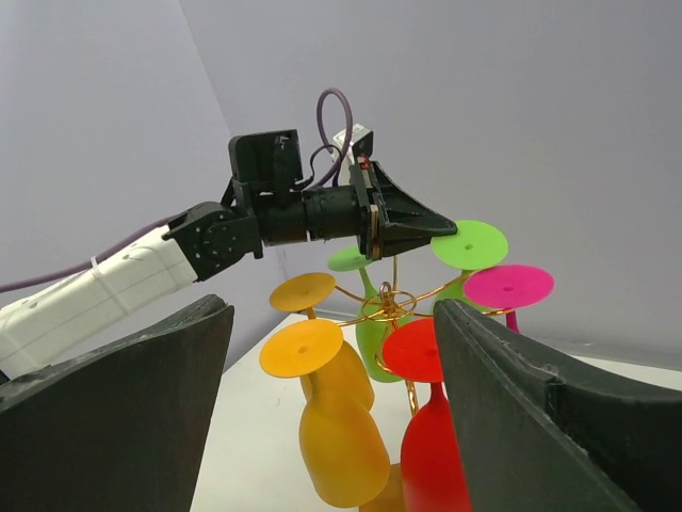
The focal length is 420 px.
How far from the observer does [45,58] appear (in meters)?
0.701

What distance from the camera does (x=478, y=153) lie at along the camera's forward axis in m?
0.682

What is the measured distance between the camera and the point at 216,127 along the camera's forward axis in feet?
3.170

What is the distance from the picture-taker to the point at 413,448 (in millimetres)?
344

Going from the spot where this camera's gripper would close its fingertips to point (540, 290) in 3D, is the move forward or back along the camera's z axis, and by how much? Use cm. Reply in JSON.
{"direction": "forward", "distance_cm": 19.0}

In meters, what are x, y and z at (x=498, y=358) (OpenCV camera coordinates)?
(0.036, 0.024, 0.094)

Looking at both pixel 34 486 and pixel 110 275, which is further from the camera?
pixel 110 275

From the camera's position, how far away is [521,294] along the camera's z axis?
1.123 feet

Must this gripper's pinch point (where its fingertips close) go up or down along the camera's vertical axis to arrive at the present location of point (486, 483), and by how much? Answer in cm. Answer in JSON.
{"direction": "down", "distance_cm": 3.7}

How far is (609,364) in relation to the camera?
2.249ft

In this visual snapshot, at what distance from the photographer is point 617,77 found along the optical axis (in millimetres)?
531

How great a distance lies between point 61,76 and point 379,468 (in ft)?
2.620

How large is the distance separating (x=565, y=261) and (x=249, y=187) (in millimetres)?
545

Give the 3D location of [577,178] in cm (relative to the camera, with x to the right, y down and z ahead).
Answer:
(35.5, -11.0, 61.7)

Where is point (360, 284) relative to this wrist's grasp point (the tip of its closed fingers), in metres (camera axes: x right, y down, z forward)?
(0.056, 0.056, 0.853)

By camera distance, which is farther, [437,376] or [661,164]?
[661,164]

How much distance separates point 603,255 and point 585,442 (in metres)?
0.700

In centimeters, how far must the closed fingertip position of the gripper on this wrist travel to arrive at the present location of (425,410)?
23.5

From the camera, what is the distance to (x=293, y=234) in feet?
1.433

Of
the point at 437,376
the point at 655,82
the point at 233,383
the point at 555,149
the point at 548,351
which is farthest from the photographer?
the point at 233,383

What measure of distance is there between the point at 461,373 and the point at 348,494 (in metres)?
0.325

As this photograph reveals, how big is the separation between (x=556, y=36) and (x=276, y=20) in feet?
1.599

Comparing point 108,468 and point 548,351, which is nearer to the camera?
point 108,468

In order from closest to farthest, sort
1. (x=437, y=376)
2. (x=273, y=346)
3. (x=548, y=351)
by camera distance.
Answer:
1. (x=548, y=351)
2. (x=437, y=376)
3. (x=273, y=346)

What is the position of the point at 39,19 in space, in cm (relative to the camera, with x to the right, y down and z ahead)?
(-50.0, -39.1, 69.6)

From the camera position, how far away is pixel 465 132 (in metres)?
0.678
